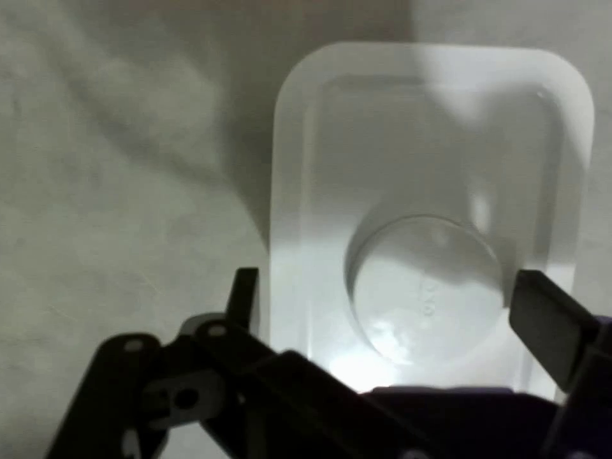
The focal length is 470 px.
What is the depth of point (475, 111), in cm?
15.4
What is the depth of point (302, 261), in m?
0.163
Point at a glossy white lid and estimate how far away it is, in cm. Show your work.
Location: (423, 173)
Endpoints: (271, 211), (578, 226)
Apparent size = sqrt((578 - 271)^2 + (226 - 211)^2) = 307 px
Actual size ≈ 10.7 cm
Distance = focal length * actual size / apparent size = 470 * 10.7 / 307 = 16.4 cm
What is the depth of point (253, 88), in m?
0.309
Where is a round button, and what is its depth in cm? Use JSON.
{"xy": [428, 290], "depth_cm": 16.2}
